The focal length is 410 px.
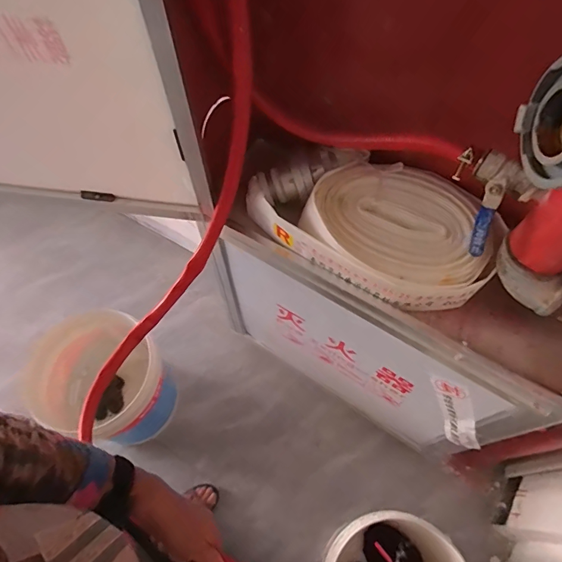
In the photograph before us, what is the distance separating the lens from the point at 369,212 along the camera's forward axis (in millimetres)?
646

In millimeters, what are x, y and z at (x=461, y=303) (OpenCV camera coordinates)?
(295, 38, 681)

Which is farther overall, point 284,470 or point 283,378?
point 283,378

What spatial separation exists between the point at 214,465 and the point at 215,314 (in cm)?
50.7

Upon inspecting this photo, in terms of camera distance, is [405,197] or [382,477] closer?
[405,197]

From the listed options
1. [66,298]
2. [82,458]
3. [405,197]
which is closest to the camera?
[82,458]

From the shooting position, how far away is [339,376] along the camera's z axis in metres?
1.23

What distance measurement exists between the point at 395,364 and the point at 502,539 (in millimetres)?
558

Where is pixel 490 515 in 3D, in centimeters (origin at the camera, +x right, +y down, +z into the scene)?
(58.3, 65.4, 115.5)

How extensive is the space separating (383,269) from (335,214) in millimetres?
114

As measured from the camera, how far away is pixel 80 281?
1.60 metres

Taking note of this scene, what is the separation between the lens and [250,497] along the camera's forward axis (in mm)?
1184

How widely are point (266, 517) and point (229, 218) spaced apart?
87.4 cm

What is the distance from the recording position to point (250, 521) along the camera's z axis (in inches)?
45.19

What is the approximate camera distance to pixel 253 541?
112.0cm

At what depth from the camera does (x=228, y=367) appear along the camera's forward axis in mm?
1411

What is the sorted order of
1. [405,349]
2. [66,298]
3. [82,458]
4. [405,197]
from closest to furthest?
[82,458] < [405,197] < [405,349] < [66,298]

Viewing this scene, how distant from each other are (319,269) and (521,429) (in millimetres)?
441

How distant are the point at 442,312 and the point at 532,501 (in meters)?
0.70

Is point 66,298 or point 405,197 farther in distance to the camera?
point 66,298

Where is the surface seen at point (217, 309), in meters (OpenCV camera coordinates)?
(-0.232, 0.103, 1.518)

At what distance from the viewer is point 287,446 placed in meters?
1.26

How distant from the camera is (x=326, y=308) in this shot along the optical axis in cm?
124.9
